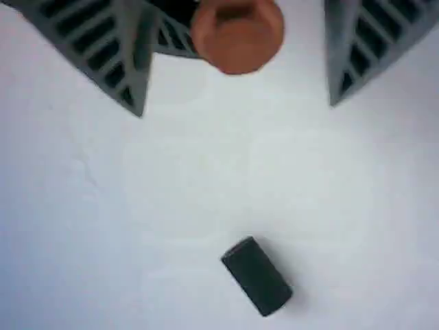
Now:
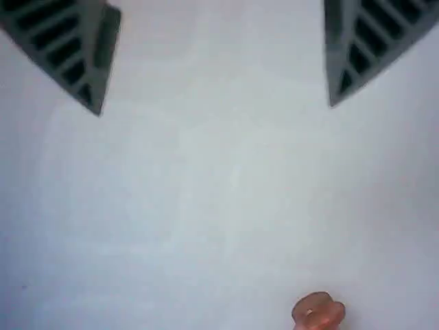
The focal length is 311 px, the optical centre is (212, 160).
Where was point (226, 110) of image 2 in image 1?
[66, 173]
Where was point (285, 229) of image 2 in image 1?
[126, 300]
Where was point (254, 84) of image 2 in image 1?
[99, 148]
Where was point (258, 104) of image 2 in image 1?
[103, 168]
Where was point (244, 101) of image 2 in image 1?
[87, 165]
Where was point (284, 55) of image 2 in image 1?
[130, 123]
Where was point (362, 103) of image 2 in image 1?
[202, 170]
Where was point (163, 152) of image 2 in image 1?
out of view
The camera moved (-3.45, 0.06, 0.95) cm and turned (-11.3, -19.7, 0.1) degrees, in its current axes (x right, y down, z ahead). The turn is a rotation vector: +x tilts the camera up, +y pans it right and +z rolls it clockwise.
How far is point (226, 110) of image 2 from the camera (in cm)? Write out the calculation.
Match in image 1: (66, 173)
Lens distortion: small
Without the rotation = (66, 173) rotated by (11.3, 19.7, -0.1) degrees = (182, 112)
Parallax in x = 182 - 226 = -44 px
Pixels from centre = 182 - 212 = -30 px
Depth = (focal length * move right - pixels from centre * move ahead) / parallax = (311 * (-3.45) - (-30) * 0.95) / (-44) = (-1072.95 - (-28.5)) / (-44) = -1044.45 / (-44) = 23.7 cm
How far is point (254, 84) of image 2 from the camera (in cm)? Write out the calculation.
Match in image 1: (99, 148)
Lens distortion: small
Without the rotation = (99, 148) rotated by (11.3, 19.7, -0.1) degrees = (209, 87)
Parallax in x = 209 - 254 = -45 px
Pixels from centre = 209 - 212 = -3 px
Depth = (focal length * move right - pixels from centre * move ahead) / parallax = (311 * (-3.45) - (-3) * 0.95) / (-45) = (-1072.95 - (-2.85)) / (-45) = -1070.1 / (-45) = 23.8 cm
